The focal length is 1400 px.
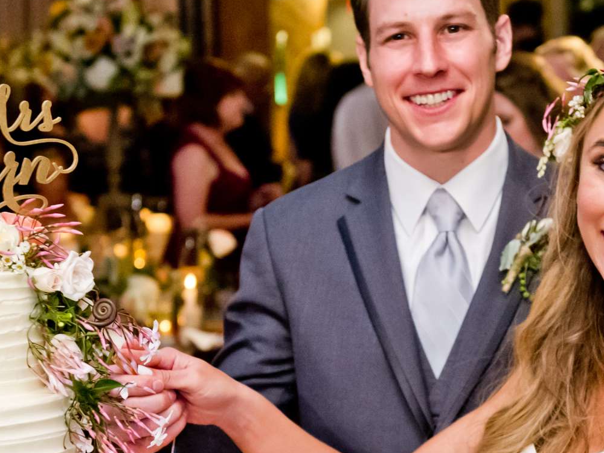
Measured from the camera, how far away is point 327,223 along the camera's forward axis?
2647mm

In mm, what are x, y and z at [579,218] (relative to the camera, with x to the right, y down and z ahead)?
(440, -13, 2217)

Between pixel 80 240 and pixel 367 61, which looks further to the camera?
pixel 80 240

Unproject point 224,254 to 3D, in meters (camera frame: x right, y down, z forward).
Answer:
(-0.31, 0.11, 5.62)

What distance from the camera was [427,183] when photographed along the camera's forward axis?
263 centimetres

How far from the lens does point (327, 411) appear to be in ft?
8.42

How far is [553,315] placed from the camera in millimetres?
2321

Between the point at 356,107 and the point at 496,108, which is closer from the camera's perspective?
the point at 496,108

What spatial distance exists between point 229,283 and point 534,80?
2.46m

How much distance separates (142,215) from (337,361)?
3139 mm

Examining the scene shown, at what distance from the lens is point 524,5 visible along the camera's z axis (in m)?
6.83

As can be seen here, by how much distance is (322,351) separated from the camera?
257 cm

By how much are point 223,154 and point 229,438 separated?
3916 mm

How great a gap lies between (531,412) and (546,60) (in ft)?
12.5

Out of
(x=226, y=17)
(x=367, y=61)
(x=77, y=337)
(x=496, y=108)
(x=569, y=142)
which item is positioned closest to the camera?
(x=77, y=337)

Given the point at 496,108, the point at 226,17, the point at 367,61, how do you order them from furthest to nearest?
the point at 226,17
the point at 496,108
the point at 367,61

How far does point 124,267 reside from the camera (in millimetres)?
5167

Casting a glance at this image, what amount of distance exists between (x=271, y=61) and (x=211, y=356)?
474 cm

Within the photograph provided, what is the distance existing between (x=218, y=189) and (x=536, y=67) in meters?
2.32

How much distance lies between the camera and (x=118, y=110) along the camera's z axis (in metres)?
5.88

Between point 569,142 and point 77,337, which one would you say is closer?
point 77,337

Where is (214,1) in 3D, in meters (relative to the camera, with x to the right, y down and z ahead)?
(-0.57, -1.47, 9.33)

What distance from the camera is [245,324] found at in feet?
8.72
